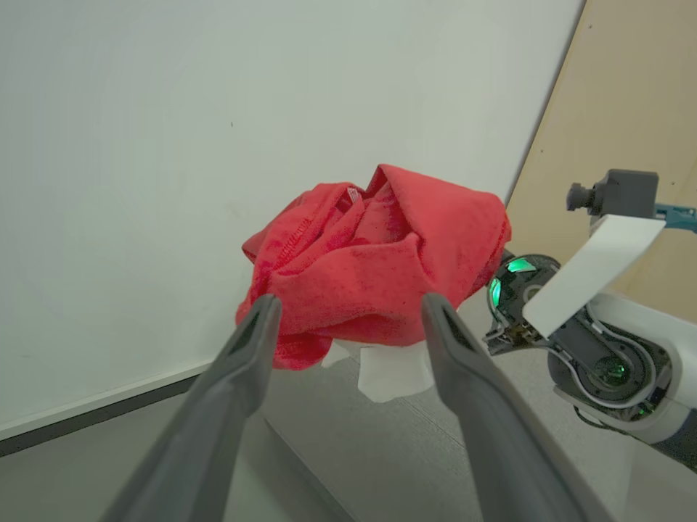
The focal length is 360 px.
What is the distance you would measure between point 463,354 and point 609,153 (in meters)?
1.55

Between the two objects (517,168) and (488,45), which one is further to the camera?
(517,168)

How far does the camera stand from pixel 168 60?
53.7 centimetres

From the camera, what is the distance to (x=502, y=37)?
45.01 inches

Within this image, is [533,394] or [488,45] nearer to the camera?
[533,394]

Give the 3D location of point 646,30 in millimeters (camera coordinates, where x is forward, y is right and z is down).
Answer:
(1059, 905, -704)

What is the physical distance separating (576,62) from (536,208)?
542mm

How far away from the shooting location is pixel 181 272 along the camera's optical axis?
0.68 m

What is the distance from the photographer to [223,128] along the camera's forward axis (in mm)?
636

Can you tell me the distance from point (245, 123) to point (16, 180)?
1.184 feet

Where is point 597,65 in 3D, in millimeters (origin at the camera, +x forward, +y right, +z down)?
(1196, 842, -662)

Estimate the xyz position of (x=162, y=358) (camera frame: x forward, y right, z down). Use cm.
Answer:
(71.9, -38.8, 20.5)

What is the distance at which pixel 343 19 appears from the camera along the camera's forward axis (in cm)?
72.3

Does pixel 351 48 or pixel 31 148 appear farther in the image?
pixel 351 48

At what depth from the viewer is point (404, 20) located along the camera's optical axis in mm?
836

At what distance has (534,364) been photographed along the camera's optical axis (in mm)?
558

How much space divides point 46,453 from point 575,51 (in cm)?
189.3

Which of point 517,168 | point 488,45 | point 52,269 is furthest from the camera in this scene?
point 517,168

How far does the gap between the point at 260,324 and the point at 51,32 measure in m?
0.58

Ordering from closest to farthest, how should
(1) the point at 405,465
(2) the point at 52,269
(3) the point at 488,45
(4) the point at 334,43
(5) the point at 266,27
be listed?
(1) the point at 405,465, (2) the point at 52,269, (5) the point at 266,27, (4) the point at 334,43, (3) the point at 488,45

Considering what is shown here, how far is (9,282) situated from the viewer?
488 millimetres

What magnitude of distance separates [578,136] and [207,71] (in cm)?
136.4

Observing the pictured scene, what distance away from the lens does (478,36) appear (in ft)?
3.46
